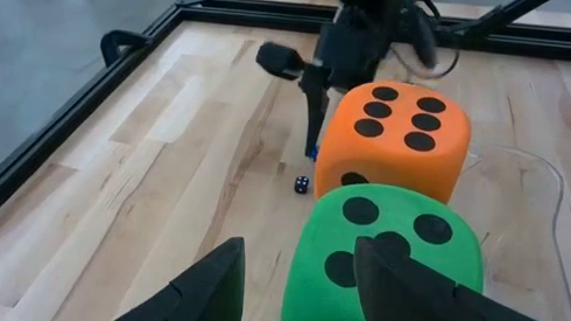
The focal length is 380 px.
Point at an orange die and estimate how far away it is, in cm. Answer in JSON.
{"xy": [395, 141], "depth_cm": 20.8}
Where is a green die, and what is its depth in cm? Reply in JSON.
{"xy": [382, 211], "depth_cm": 15.0}
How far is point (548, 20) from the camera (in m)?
0.638
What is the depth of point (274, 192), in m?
0.406
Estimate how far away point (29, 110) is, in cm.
214.8
